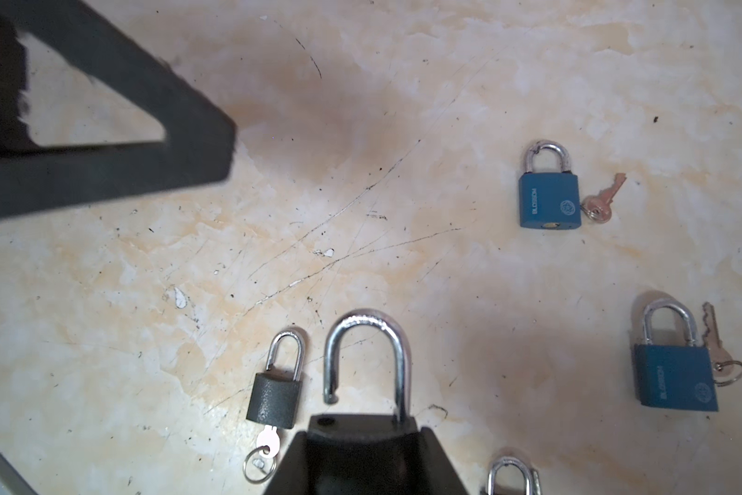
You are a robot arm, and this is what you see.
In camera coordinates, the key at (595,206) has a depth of 0.22 m.
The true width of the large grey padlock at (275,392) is 0.03 m.
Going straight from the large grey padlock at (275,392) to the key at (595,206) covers 0.25 m.
